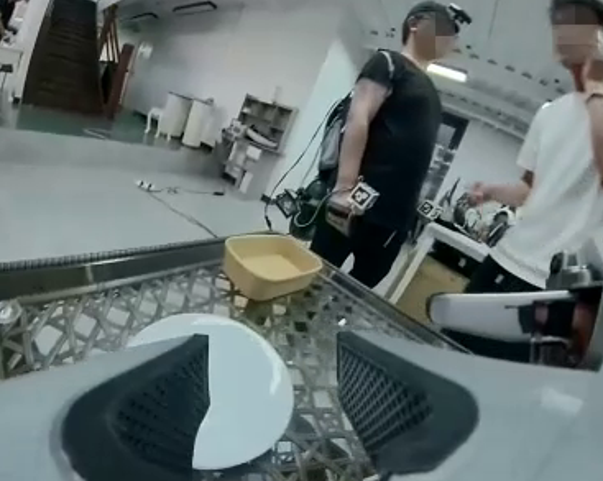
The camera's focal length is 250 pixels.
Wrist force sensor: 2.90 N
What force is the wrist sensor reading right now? 2.90 N
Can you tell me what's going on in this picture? A gripper reaches over a patterned table holding a white plate and a yellow container, while two people stand nearby in a workshop-like room.
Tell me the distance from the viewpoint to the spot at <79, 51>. Its depth is about 264 cm.
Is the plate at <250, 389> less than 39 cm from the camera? yes
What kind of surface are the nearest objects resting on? A table with a geometric lattice pattern
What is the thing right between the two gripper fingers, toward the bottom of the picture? It's a round white plate.
